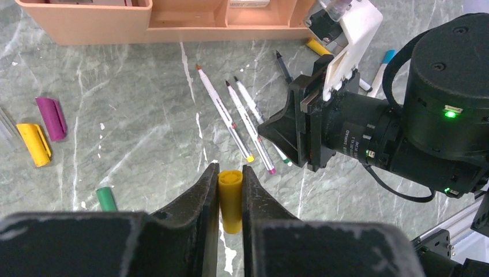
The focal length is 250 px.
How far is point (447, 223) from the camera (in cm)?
53.0
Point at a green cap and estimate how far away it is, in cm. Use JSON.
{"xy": [106, 198], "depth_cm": 25.5}
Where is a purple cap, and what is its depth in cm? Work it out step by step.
Pixel: (51, 118)
Edges: (46, 97), (60, 140)
Apparent span = sqrt((60 - 46)**2 + (140 - 97)**2) = 45 px
Real span ~ 4.1 cm
Distance = focal length * real span / apparent span = 250 * 4.1 / 45 = 22.8 cm
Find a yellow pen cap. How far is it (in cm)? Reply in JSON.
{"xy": [230, 202], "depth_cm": 11.9}
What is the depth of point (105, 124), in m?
0.258
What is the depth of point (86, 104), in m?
0.250
